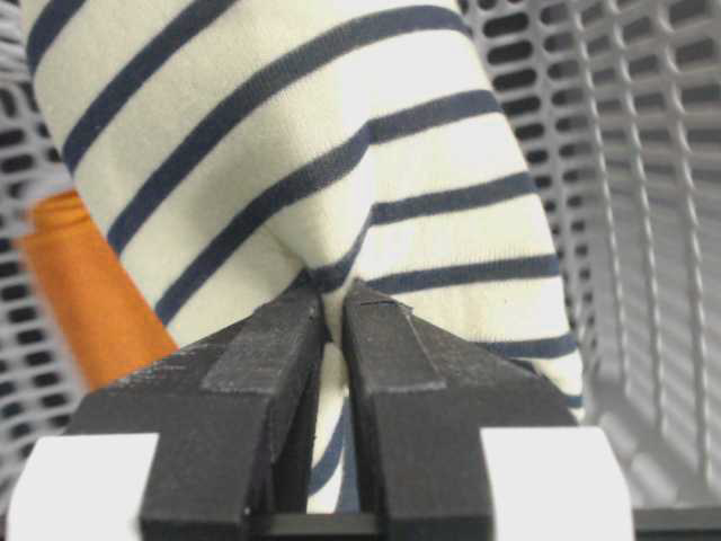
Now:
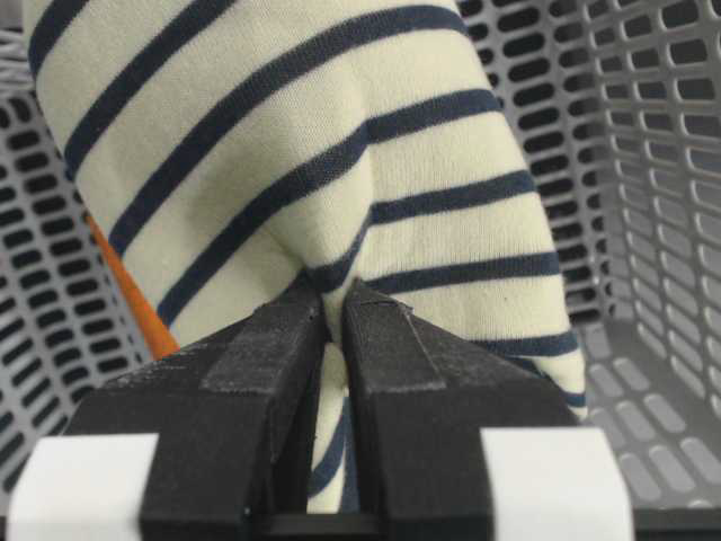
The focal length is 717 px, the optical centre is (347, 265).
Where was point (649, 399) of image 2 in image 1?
[634, 459]
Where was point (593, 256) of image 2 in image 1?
[575, 293]
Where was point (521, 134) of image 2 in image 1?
hidden
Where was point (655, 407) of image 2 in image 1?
[641, 469]
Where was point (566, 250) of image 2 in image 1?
hidden
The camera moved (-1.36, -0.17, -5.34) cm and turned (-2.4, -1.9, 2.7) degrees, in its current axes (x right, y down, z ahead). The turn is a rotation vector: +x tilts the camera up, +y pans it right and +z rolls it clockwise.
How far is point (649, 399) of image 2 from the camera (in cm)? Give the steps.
Match in image 1: (634, 459)
Lens distortion: small
With the camera's turn undone = (634, 459) rotated by (2.4, 1.9, -2.7) degrees = (667, 415)
Shift in x = 667 - 649 = 18 px
Pixels from centre = 667 - 347 = 320 px
Depth = (focal length × move right - pixels from centre × move ahead) / shift = (717 × (-1.36) - 320 × (-5.34)) / 18 = (-975.12 - (-1708.8)) / 18 = 733.68 / 18 = 40.8 cm
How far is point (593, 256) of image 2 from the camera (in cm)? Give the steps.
Match in image 1: (575, 293)
Lens distortion: small
With the camera's turn undone = (575, 293) rotated by (2.4, 1.9, -2.7) degrees = (602, 252)
Shift in x = 602 - 593 = 9 px, too small to triangulate
Depth ≈ 46.0 cm
